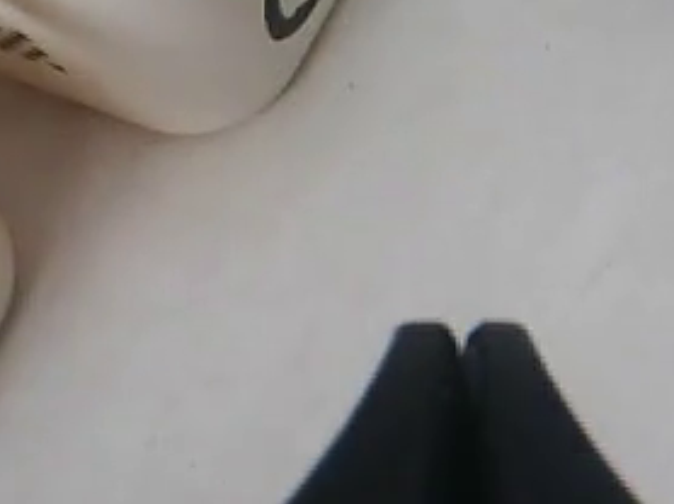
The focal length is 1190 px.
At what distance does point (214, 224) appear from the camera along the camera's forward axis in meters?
0.482

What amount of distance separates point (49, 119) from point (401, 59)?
15.1 centimetres

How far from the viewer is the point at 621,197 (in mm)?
446

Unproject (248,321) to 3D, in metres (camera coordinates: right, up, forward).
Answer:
(-0.033, -0.025, 0.464)

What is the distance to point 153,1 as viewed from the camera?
1.267 feet

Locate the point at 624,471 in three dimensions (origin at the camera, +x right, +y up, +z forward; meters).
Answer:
(0.098, -0.074, 0.414)

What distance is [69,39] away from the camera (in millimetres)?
409

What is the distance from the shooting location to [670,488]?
0.408m

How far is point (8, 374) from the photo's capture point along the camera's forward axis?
0.480m

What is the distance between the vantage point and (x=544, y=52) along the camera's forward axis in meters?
0.474

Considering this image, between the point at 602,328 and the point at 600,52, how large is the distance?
114 millimetres

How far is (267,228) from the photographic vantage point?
1.561 ft

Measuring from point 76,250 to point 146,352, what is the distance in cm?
5.4

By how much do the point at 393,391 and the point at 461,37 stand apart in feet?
1.306

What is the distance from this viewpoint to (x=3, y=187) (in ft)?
1.673

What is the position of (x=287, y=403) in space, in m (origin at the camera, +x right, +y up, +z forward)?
(-0.017, -0.054, 0.450)

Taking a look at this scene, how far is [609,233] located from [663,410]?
6.7 cm

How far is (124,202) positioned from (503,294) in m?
0.159
